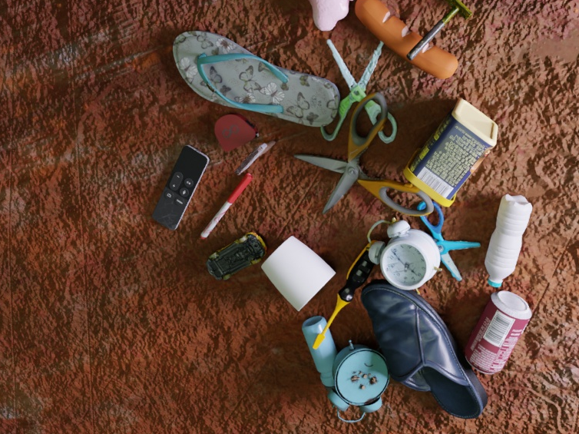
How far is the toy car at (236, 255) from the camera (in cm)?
111.9
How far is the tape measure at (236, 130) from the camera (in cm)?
106.5
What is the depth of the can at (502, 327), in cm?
103.4
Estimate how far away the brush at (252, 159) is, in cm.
99.7
